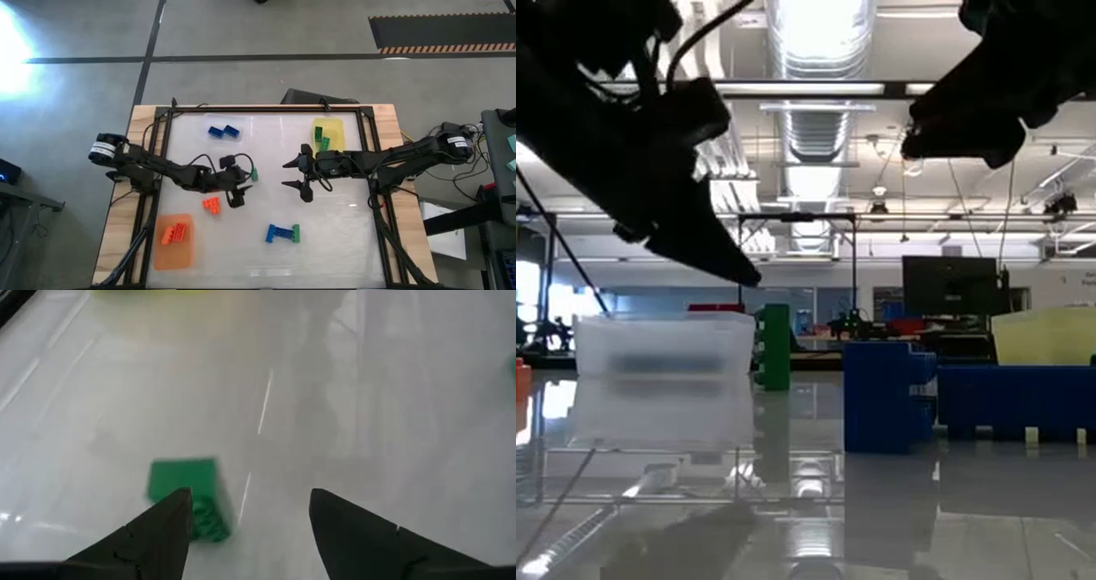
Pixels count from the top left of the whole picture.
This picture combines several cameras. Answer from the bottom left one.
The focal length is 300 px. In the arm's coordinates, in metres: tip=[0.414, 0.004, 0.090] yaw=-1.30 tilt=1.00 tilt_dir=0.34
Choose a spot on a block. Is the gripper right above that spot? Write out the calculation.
Block: pixel (190, 475)
Where the gripper would land: (258, 562)
Error right in the image ≈ -0.027 m
Error up in the image ≈ 0.021 m
Image right, in the arm's axes = (cos(yaw), sin(yaw)) = (cos(-1.30), sin(-1.30)) = (0.267, -0.964)
Image up, in the arm's axes = (-sin(yaw), cos(yaw)) = (0.964, 0.267)
Move = error right × image right + error up × image up = -0.027 × (0.267, -0.964) + 0.021 × (0.964, 0.267) = (0.013, 0.032) m
New position = tip + move = (0.414, 0.004) + (0.013, 0.032) = (0.427, 0.036) m
Length of the move = √(0.013² + 0.032²) = 0.035 m
Lined up (within 0.02 m)? 0.035 ≥ 0.02, so no
